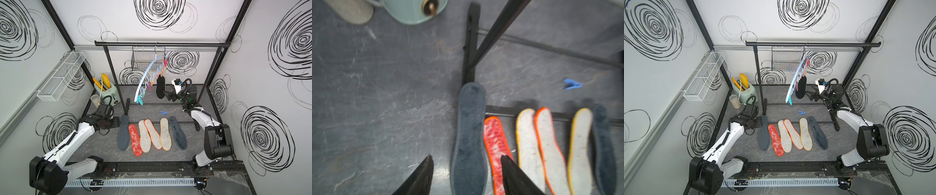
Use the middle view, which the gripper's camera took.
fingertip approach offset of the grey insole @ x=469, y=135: 0.104 m
